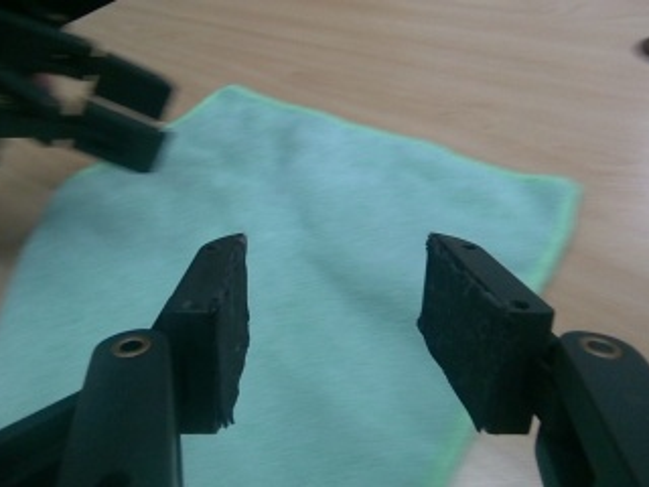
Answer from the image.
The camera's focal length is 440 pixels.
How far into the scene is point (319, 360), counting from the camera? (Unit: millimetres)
Roughly 179 mm from the viewpoint.
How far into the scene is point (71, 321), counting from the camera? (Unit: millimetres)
Roughly 203 mm from the viewpoint.
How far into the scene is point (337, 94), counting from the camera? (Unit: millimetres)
Roughly 312 mm from the viewpoint.
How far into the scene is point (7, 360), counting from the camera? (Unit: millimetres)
Roughly 192 mm from the viewpoint.
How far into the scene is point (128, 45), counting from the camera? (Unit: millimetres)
Roughly 419 mm from the viewpoint.
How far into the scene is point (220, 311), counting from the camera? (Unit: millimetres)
Roughly 72 mm from the viewpoint.
